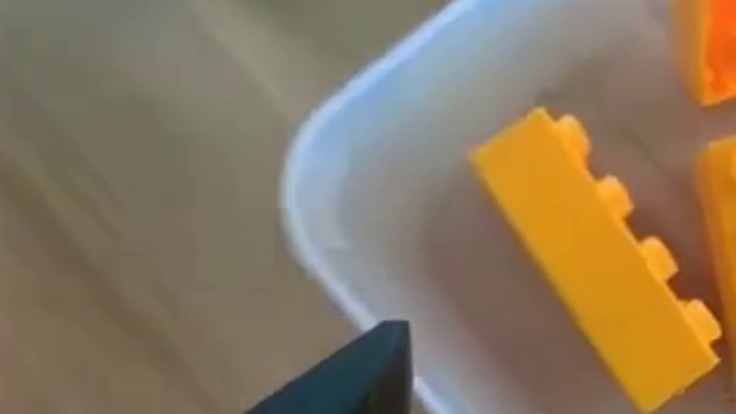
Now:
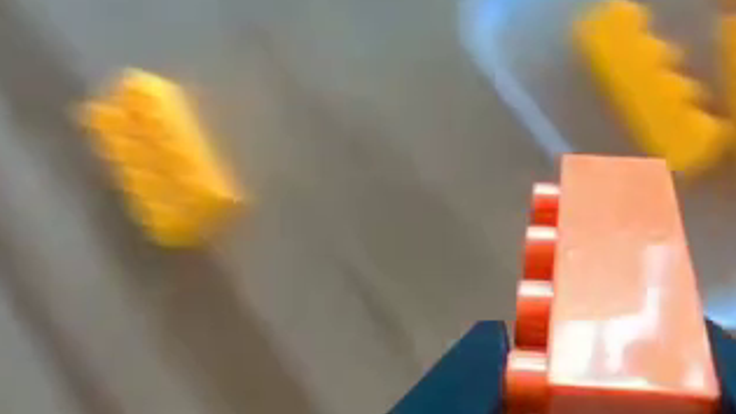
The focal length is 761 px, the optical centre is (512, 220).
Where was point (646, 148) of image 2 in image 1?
[591, 338]
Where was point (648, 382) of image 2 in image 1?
moved
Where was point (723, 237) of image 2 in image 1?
out of view
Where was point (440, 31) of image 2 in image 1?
[269, 145]
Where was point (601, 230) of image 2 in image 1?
moved
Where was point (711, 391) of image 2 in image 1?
on the gripper
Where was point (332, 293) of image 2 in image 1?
out of view
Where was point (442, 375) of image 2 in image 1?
on the gripper
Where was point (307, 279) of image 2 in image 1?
out of view
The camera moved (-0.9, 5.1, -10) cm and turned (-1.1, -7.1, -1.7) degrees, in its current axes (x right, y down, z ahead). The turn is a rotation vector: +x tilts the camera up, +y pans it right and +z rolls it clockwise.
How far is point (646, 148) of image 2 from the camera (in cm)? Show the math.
Same point in image 1: (591, 338)
Lens distortion: small
With the camera's turn undone = (591, 338) rotated by (1.1, 7.1, 1.7) degrees = (684, 329)
Parallax in y = 329 - 148 = 181 px
Pixels from centre = 329 - 220 = 109 px
Depth = (focal length * move down - pixels from centre * move ahead) / parallax = (761 * 5.1 - 109 * (-10)) / 181 = (3881.1 - (-1090)) / 181 = 4971.1 / 181 = 27.5 cm
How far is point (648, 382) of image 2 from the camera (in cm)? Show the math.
Same point in image 1: it moved, so can't triangulate
Estimated depth: about 8.0 cm
